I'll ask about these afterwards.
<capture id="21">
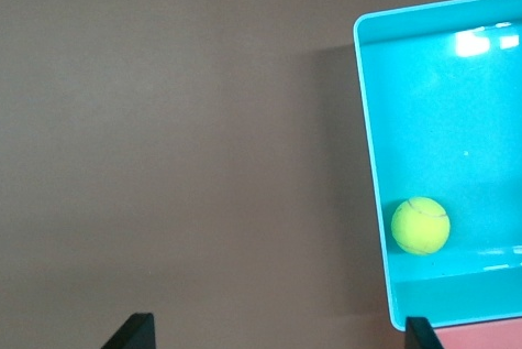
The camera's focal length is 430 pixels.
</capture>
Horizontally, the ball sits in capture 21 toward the right.
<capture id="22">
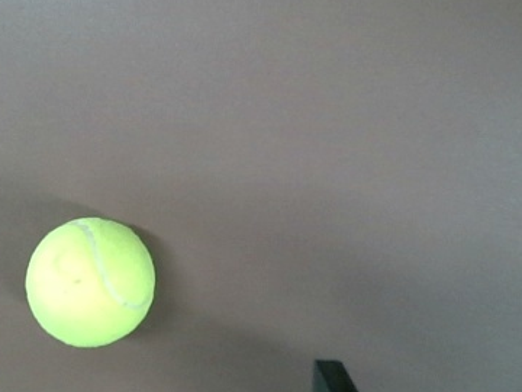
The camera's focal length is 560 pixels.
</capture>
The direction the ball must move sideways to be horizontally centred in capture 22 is right.
